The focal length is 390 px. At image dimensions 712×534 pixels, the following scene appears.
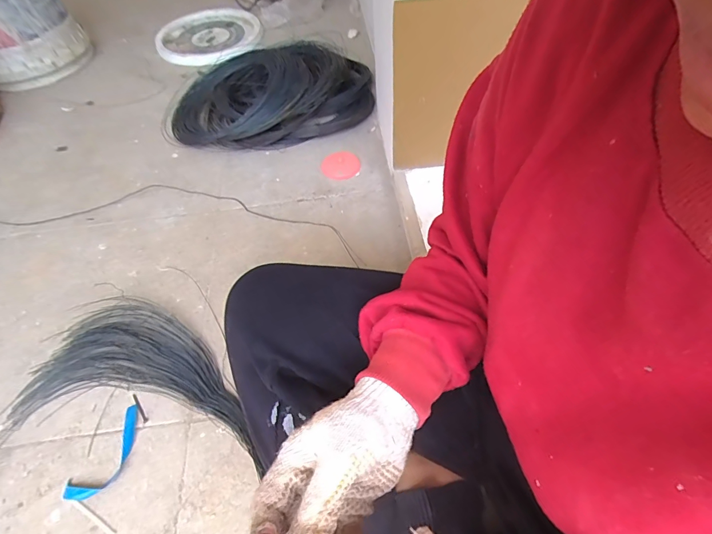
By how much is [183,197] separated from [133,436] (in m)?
0.419

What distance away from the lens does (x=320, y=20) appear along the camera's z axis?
4.004 feet

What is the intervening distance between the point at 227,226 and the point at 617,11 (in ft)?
2.126

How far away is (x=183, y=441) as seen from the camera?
20.08 inches

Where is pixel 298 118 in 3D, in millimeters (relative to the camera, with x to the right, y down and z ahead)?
(-118, -308, 809)

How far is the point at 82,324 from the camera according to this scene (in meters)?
0.583

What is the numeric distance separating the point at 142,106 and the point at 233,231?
1.500 ft

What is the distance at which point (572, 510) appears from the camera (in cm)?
21.6

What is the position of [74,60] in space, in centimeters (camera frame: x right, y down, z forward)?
(-66.5, -48.8, 93.7)

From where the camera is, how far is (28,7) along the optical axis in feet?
2.675

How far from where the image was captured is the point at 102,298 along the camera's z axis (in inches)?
23.98

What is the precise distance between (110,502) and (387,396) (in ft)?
1.339

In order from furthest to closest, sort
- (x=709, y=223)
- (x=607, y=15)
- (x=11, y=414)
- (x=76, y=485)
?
1. (x=11, y=414)
2. (x=76, y=485)
3. (x=607, y=15)
4. (x=709, y=223)

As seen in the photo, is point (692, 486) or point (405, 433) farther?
point (405, 433)

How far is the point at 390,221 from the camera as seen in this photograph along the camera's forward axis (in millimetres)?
708

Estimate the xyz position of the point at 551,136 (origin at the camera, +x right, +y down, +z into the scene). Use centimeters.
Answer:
(10.5, -7.0, 20.4)

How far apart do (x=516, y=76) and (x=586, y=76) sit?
0.045 m

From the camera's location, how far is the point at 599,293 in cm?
20.1

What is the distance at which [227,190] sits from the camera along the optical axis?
757 mm

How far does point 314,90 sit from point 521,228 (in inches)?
28.60

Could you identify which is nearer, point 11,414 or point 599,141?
point 599,141

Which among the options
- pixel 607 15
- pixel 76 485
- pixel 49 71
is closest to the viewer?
pixel 607 15

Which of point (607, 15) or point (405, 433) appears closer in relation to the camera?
point (607, 15)
